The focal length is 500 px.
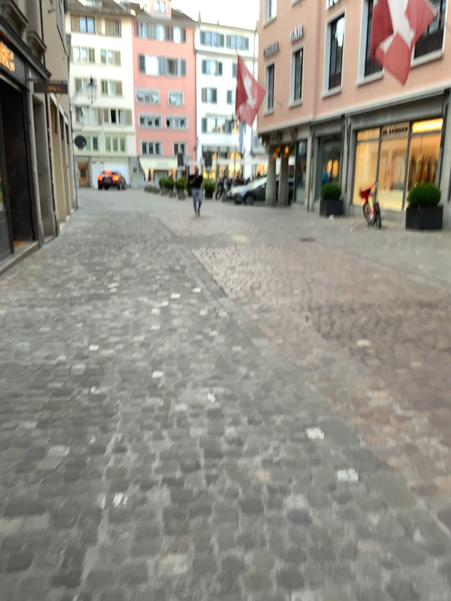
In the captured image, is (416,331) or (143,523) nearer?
(143,523)

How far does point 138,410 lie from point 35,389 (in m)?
0.72

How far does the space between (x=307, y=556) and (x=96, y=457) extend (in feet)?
3.55

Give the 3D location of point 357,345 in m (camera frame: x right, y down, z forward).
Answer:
(1.06, 0.41, 4.02)

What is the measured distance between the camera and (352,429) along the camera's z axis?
2686 millimetres

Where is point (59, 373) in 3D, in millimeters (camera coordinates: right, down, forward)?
(-1106, 530, 3350)

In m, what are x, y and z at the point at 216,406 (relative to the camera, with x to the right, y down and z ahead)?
(-0.05, 0.66, 2.93)

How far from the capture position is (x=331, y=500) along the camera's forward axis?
2096mm

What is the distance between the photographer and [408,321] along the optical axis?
4.58m

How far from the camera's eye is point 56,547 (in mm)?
1773

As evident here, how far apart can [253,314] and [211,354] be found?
1191 millimetres

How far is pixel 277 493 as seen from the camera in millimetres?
2127

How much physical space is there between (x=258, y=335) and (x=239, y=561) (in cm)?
261

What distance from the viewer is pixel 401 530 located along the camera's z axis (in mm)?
1918

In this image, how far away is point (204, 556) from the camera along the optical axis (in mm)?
1745

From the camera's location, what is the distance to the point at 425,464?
2344 millimetres

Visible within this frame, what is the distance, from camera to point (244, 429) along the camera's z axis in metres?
2.67

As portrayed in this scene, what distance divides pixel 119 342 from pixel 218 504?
217 cm

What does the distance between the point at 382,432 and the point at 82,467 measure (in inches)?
60.1
